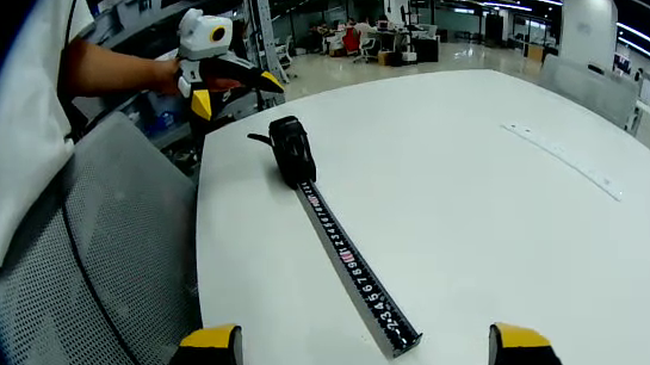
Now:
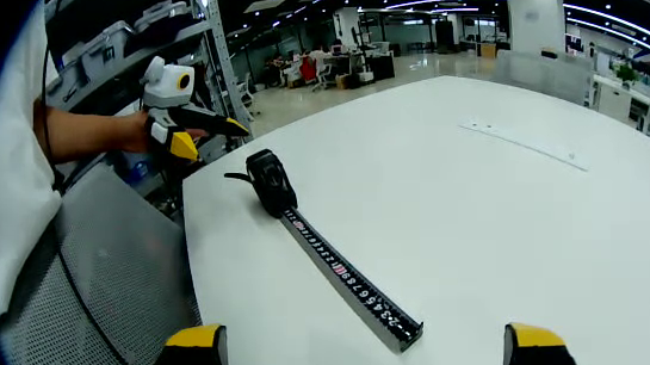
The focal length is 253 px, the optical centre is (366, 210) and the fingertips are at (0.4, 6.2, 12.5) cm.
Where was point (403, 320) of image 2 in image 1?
[403, 326]
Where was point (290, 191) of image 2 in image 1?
[310, 163]
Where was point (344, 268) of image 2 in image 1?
[351, 256]
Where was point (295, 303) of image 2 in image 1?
[295, 284]
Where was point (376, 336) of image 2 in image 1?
[372, 338]
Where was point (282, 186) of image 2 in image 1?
[302, 157]
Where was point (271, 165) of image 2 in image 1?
[294, 133]
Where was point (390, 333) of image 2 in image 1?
[386, 337]
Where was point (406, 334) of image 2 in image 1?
[402, 341]
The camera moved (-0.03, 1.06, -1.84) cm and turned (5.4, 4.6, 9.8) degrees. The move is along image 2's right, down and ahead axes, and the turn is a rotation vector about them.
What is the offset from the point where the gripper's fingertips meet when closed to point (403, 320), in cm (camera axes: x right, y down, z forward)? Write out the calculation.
Same point in image 1: (403, 326)
Lens distortion: small
Corrected for the turn = (403, 326) rotated by (-5.4, -4.6, -9.8) degrees = (406, 348)
Disparity in y = 348 − 320 = 28 px
Pixels from centre = 348 − 210 = 138 px
Depth = (focal length × move down − pixels from centre × move ahead) ÷ disparity = (253 × 1.06 − 138 × (-1.84)) ÷ 28 = (268.18 − (-253.92)) ÷ 28 = 522.1 ÷ 28 = 18.6 cm
Right of the camera ≈ 3.0 cm
Down from the camera ≈ 8.8 cm
Offset = (right, down, depth) − fingertips = (3.0, 8.8, 18.6) − (0.4, 6.2, 12.5) = (2.6, 2.6, 6.1) cm
Between the fingers? no
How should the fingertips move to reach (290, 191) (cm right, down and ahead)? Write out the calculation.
Same point in image 1: (310, 163)
Lens distortion: small
Corrected for the turn = (310, 163) rotated by (-5.4, -4.6, -9.8) degrees = (284, 198)
Disparity in y = 198 − 191 = 7 px, too small to triangulate
Depth ≈ 33.8 cm
Right of the camera ≈ -10.6 cm
Down from the camera ≈ -2.6 cm
Offset = (right, down, depth) − fingertips = (-10.6, -2.6, 33.8) − (0.4, 6.2, 12.5) = (-11.0, -8.8, 21.3) cm
Between the fingers? no
